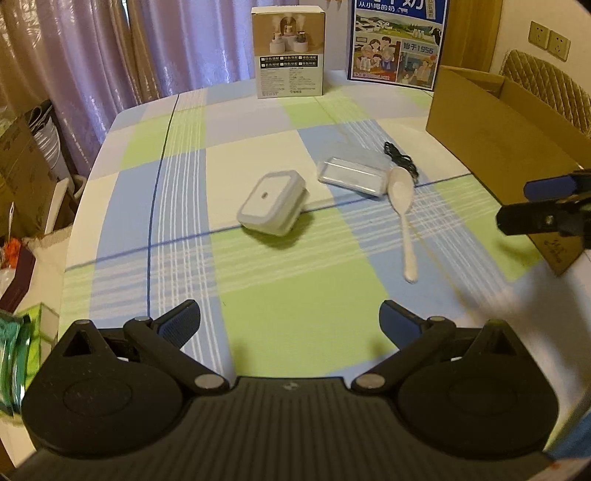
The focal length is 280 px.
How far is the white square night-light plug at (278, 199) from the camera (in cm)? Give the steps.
Real size ≈ 6.7 cm
Endpoints: (257, 231), (297, 172)
Apparent size = √((297 − 257)² + (231 − 172)²) = 71 px
Depth = focal length × real size ÷ apparent size = 280 × 6.7 ÷ 71 = 26.4 cm
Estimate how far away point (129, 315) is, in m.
0.22
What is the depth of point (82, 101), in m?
0.93
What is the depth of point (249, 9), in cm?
97.0
